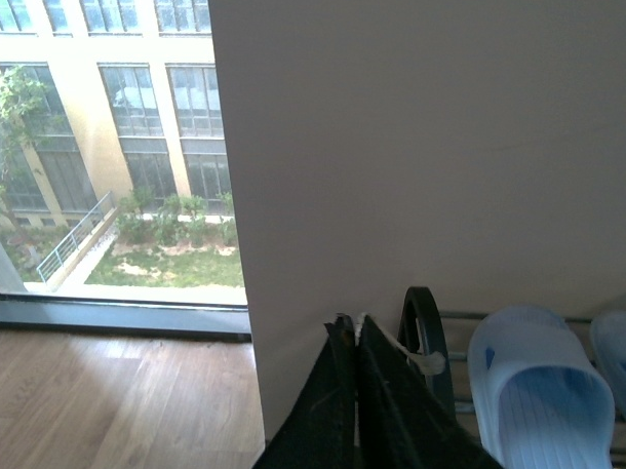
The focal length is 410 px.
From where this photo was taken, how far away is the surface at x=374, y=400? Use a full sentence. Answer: Measured from the camera, the surface at x=374, y=400 is 7 centimeters away.
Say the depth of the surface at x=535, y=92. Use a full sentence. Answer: The surface at x=535, y=92 sits 34 centimeters from the camera.
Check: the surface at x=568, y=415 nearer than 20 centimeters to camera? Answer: No.
